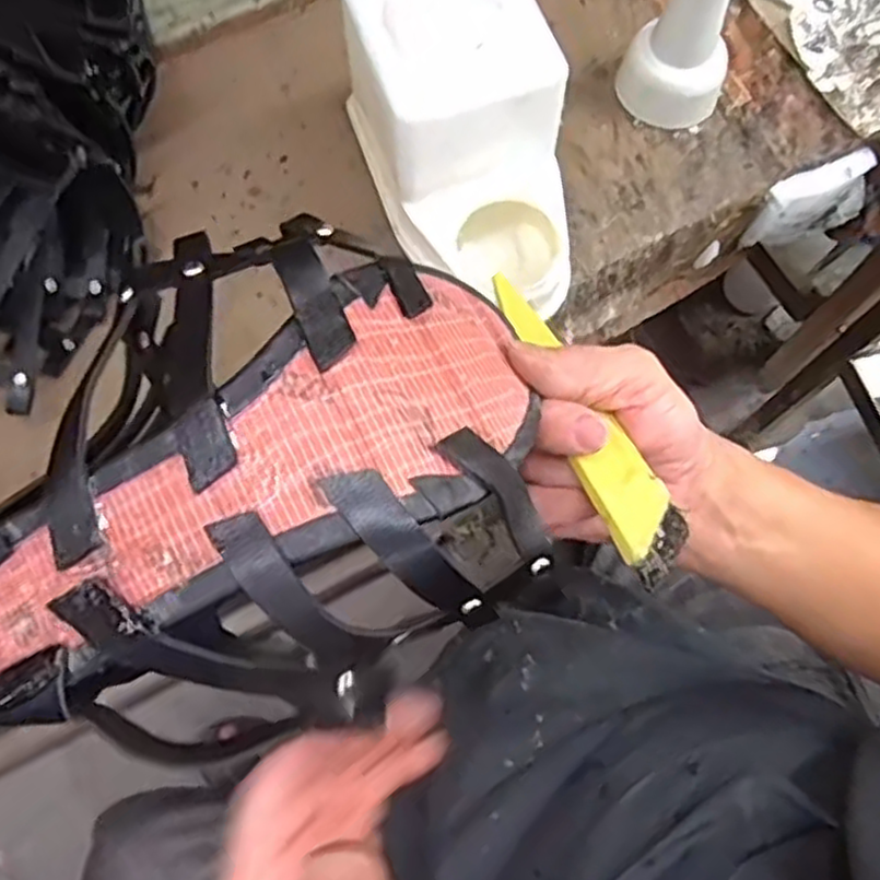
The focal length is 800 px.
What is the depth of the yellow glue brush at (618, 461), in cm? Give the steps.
Edge pixels: (497, 274), (670, 568)
True size across the view ≈ 13.1 cm
Size in pixels = √((670 - 497)² + (568 - 274)²) = 341 px
Distance = focal length · true size / size in pixels = 800 · 13.1 / 341 = 30.7 cm
